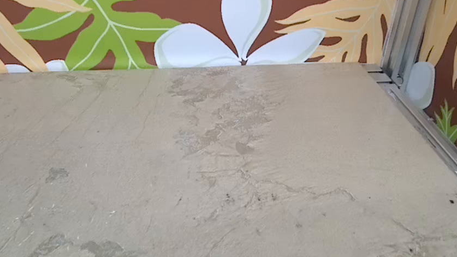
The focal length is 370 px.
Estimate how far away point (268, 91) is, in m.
0.426
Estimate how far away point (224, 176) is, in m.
0.310
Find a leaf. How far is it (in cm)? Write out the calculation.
Position in the image: (115, 32)
Opposite edges: (19, 23), (158, 16)
Apparent size = sqrt((158 - 19)**2 + (23 - 16)**2) = 139 px
True size ~ 16.0 cm
Distance from the camera = focal length * true size / apparent size = 370 * 16.0 / 139 = 42.6 cm
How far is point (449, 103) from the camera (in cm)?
45.7
